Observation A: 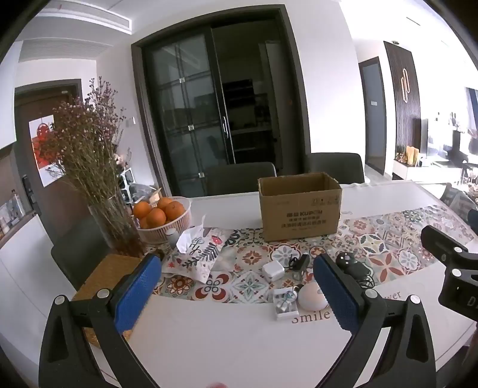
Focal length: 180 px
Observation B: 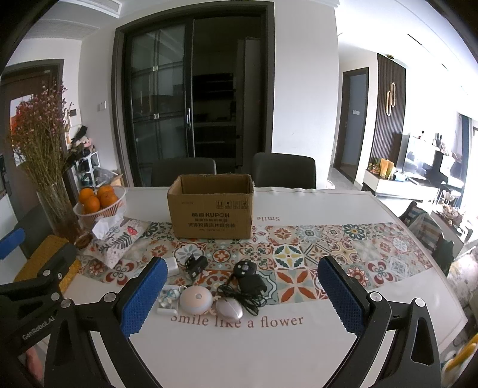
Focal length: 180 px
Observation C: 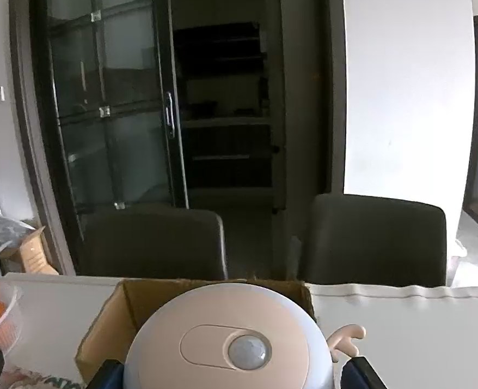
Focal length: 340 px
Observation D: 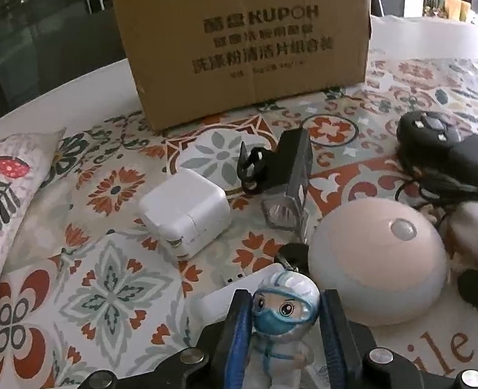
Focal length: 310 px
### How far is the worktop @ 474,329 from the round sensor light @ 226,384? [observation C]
About 606mm.

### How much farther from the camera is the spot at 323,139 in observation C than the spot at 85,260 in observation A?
865mm.

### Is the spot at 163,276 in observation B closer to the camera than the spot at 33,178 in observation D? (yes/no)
Yes.

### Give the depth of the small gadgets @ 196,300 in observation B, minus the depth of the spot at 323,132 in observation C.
-1227mm.

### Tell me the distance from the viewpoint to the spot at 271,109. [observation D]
About 292mm.

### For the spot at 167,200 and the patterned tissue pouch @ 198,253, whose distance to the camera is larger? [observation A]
The spot at 167,200.

